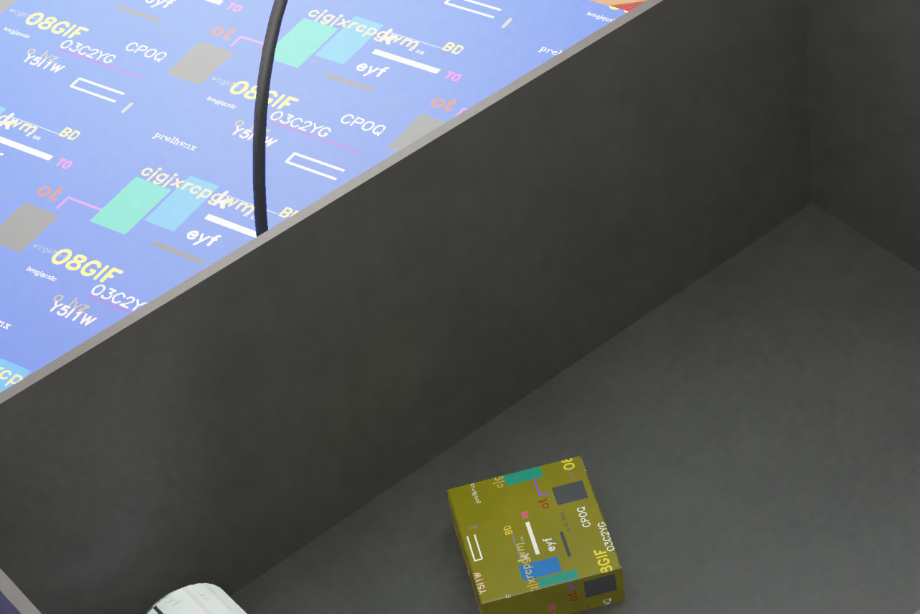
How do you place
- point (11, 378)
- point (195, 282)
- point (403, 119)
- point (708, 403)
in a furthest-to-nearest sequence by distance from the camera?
point (403, 119) > point (11, 378) > point (708, 403) > point (195, 282)

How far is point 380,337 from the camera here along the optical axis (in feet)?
4.18

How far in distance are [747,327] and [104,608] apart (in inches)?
16.56

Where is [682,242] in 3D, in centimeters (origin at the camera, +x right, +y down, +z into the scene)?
(13.3, -3.9, 140.9)

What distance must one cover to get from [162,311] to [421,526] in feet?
0.78

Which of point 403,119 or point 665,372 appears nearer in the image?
point 665,372

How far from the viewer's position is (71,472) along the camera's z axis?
117.5 centimetres

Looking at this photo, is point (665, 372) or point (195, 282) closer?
point (195, 282)

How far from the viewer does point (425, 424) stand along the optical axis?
4.390 feet

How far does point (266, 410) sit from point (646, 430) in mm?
237

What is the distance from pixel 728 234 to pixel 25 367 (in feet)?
1.45

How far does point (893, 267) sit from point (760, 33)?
6.87 inches

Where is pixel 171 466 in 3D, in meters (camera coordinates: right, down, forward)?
(-0.150, 0.082, 1.219)

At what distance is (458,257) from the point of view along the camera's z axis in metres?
1.28

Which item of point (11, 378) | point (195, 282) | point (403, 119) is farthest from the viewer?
point (403, 119)

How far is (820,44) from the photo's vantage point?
138.0 cm

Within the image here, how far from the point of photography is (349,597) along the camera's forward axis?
1.29 m

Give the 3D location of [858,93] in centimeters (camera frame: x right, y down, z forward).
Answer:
(23.3, -12.5, 137.5)

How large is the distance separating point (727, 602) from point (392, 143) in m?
0.46

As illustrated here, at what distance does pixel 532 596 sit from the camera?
1.25m

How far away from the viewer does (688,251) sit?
4.652 feet

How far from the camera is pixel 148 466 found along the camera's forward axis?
120.8cm
